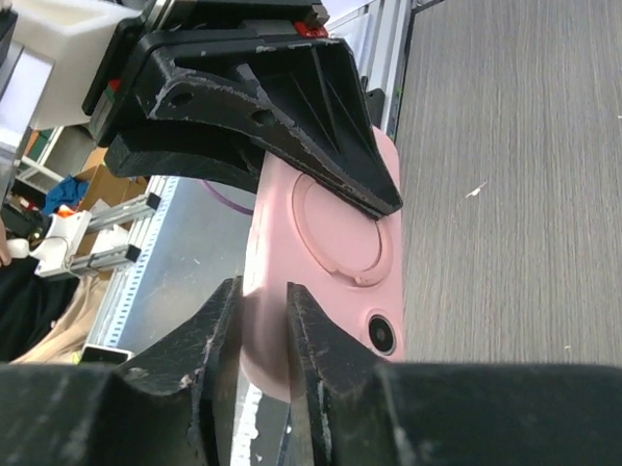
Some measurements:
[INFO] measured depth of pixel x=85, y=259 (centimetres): 92
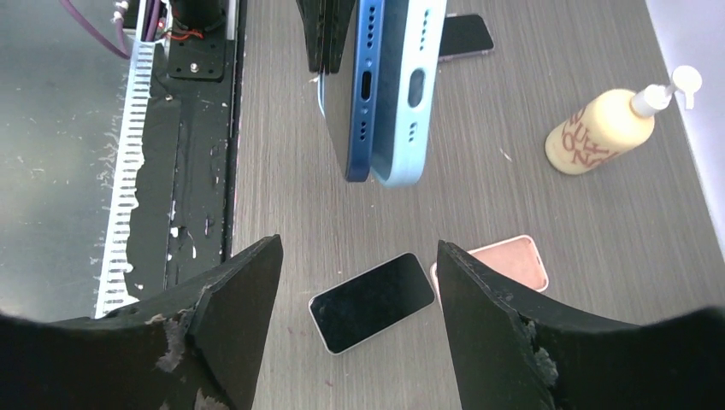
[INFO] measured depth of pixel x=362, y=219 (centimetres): 48
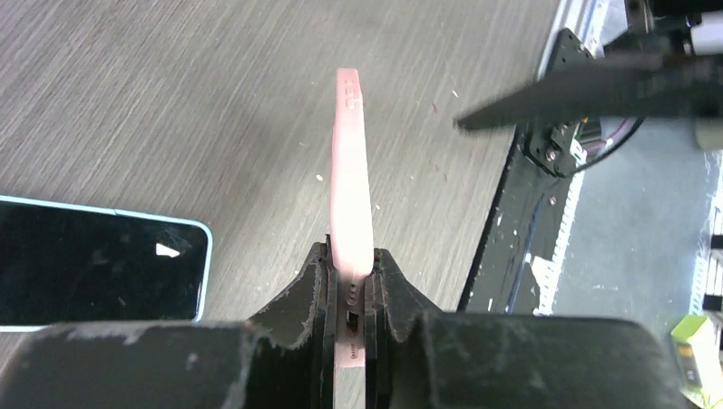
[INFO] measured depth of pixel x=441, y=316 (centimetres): 4
